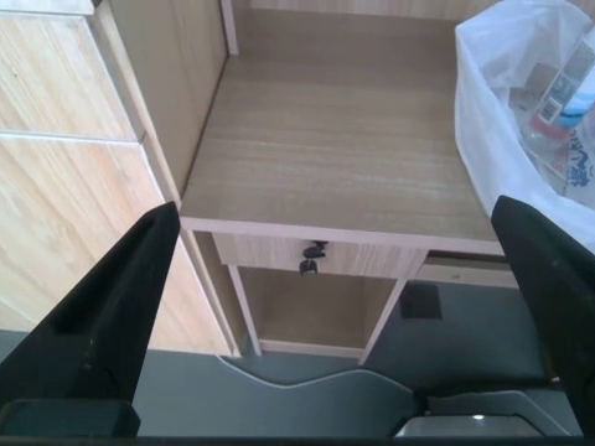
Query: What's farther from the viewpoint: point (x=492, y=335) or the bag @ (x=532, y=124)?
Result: Point (x=492, y=335) is the farther one.
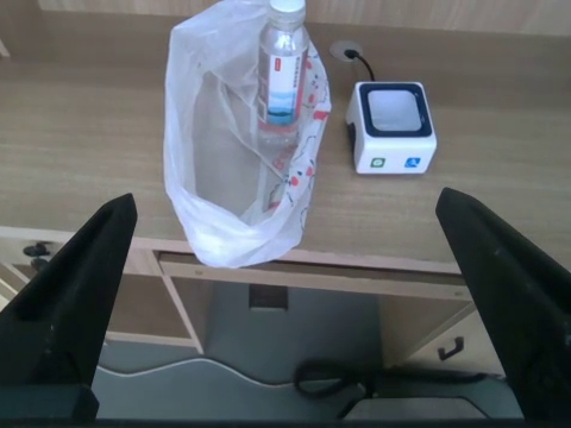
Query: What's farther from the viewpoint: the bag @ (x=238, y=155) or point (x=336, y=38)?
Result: Point (x=336, y=38) is the farther one.
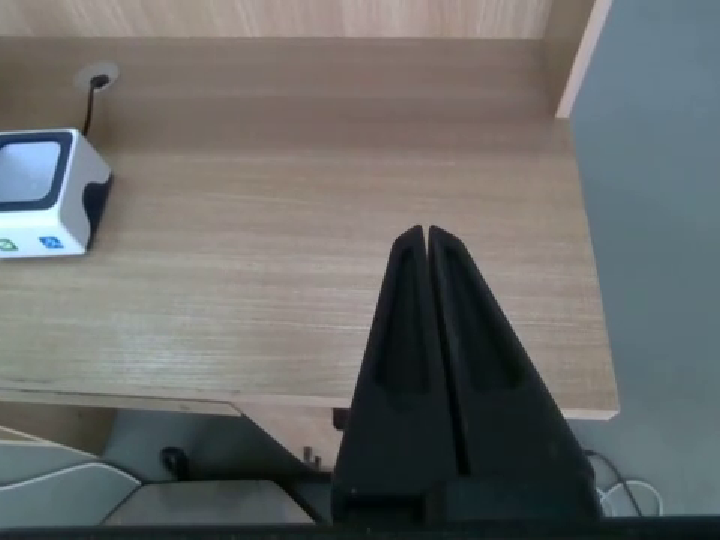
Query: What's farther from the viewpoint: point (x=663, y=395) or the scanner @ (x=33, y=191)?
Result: Point (x=663, y=395) is the farther one.
